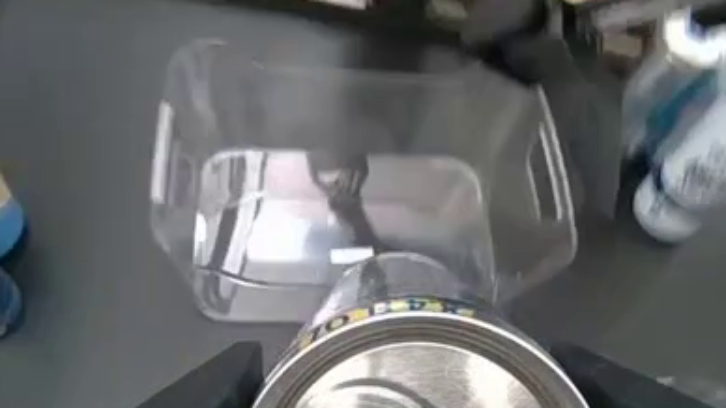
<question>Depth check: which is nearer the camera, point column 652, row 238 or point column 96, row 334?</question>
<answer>point column 96, row 334</answer>
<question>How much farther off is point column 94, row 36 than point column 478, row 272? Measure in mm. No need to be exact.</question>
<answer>72</answer>
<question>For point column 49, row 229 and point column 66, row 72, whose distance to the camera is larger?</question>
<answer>point column 66, row 72</answer>
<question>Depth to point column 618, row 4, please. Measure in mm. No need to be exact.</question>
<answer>250</answer>
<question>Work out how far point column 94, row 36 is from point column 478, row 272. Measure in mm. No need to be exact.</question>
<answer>389</answer>
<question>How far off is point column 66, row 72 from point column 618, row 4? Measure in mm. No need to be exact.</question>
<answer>444</answer>
